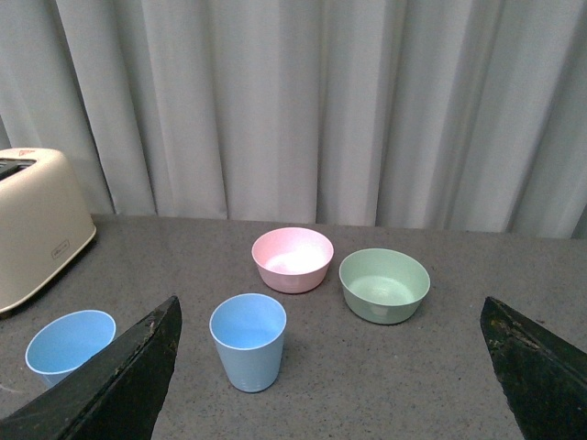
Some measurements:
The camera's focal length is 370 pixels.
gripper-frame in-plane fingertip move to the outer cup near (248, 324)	6.0 cm left; 23.4 cm down
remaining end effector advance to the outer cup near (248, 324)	22.2 cm
